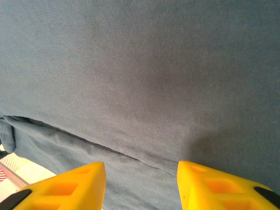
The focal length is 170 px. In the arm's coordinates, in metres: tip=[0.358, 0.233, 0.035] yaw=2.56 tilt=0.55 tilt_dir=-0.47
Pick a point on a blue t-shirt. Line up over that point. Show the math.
Blue t-shirt: at (140, 66)
Where the gripper would land: (158, 145)
Error right in the image ≈ -0.013 m
Error up in the image ≈ 0.050 m
Image right, in the arm's axes = (cos(yaw), sin(yaw)) = (cos(2.56), sin(2.56)) = (-0.836, 0.549)
Image up, in the arm's axes = (-sin(yaw), cos(yaw)) = (-0.549, -0.836)
Move = error right × image right + error up × image up = -0.013 × (-0.836, 0.549) + 0.050 × (-0.549, -0.836) = (-0.017, -0.049) m
Goal = tip + move = (0.358, 0.233) + (-0.017, -0.049) = (0.341, 0.184) m
Length of the move = √((-0.017)² + (-0.049)²) = 0.052 m
Lined up already (within 0.02 m)? 0.052 ≥ 0.02, so no
